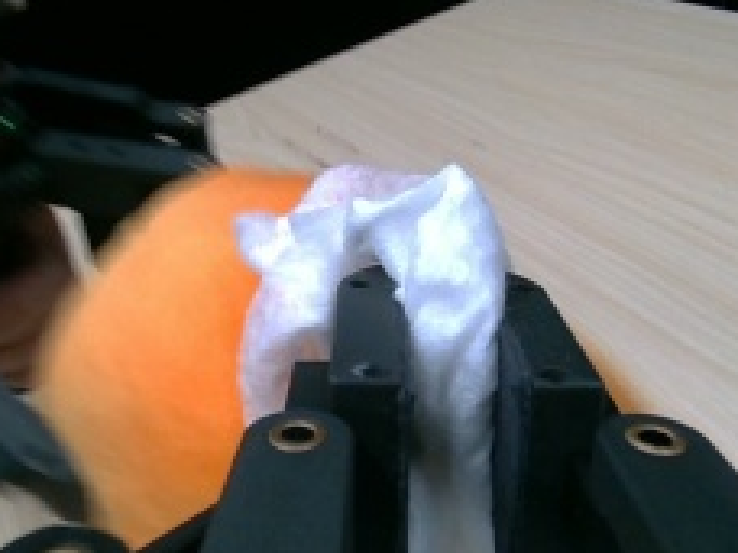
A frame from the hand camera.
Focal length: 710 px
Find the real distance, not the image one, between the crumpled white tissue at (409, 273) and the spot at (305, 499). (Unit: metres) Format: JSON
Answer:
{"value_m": 0.040}
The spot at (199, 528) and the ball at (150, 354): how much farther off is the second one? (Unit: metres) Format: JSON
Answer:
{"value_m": 0.048}
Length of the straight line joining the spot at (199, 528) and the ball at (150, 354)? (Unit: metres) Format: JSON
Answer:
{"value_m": 0.053}
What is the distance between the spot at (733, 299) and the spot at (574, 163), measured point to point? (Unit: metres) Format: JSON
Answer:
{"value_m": 0.133}
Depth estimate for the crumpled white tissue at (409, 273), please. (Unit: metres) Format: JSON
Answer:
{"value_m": 0.093}
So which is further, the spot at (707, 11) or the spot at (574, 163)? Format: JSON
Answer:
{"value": "spot at (707, 11)"}
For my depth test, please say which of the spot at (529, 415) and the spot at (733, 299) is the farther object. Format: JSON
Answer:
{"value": "spot at (733, 299)"}
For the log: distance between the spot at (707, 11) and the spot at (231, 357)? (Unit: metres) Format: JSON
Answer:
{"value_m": 0.555}
